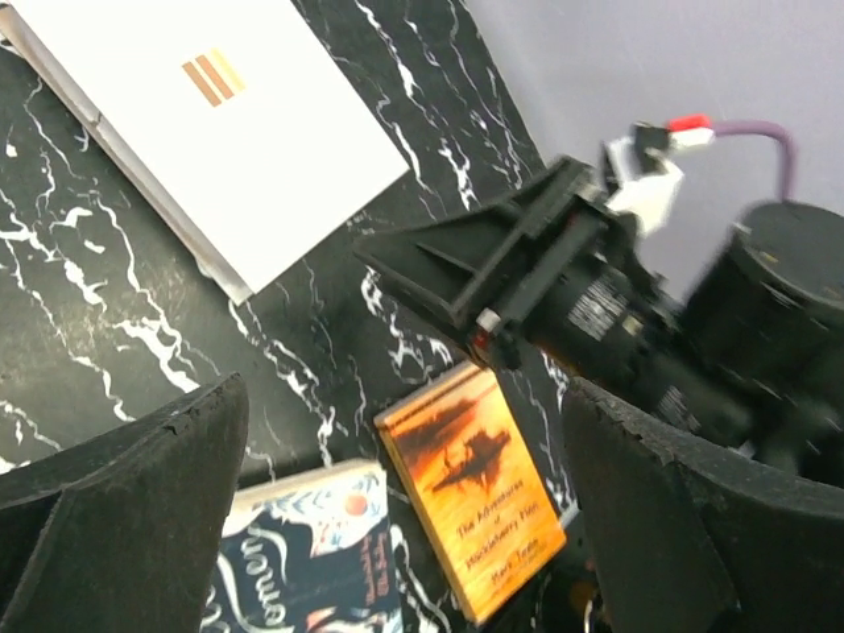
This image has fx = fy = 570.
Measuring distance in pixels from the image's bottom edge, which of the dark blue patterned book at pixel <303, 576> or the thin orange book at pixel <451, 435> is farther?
the thin orange book
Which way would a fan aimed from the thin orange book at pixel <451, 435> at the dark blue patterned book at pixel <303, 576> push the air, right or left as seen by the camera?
left
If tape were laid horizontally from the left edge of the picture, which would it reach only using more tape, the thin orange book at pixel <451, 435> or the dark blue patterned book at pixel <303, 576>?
the thin orange book
